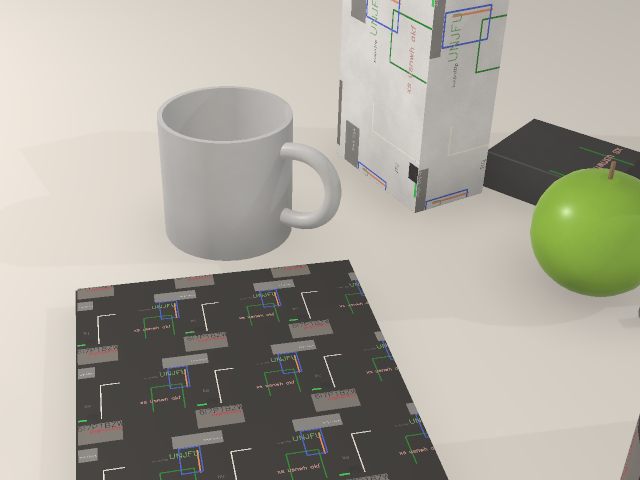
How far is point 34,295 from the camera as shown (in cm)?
50.3

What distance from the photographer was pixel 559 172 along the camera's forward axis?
58.3 centimetres

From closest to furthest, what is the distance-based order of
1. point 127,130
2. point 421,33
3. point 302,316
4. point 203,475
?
point 203,475 → point 302,316 → point 421,33 → point 127,130

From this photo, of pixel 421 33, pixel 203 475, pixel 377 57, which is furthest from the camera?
pixel 377 57

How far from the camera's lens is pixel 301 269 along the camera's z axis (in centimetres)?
50.9

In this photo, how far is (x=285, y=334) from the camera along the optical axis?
459mm

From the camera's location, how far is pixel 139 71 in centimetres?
77.7

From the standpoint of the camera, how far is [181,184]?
20.33 inches

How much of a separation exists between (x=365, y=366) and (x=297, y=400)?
41 mm

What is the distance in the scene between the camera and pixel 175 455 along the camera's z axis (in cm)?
38.8

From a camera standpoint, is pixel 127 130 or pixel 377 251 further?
pixel 127 130

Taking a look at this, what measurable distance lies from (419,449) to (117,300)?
18.4 cm

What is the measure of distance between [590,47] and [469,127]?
0.34 meters

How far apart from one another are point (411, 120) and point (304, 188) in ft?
0.30

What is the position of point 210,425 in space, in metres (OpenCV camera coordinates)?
(-0.049, 0.083, 0.404)

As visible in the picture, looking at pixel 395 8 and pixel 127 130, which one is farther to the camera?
pixel 127 130

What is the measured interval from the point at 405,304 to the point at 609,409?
12.4 cm

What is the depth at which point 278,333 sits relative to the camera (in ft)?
1.51

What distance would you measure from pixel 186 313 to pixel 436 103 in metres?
0.20

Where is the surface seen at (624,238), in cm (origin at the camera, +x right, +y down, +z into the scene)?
(16.0, -0.1, 47.2)

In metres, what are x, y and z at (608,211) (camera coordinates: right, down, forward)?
(0.152, -0.015, 0.474)

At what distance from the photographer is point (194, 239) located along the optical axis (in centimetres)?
53.3

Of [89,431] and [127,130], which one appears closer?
[89,431]
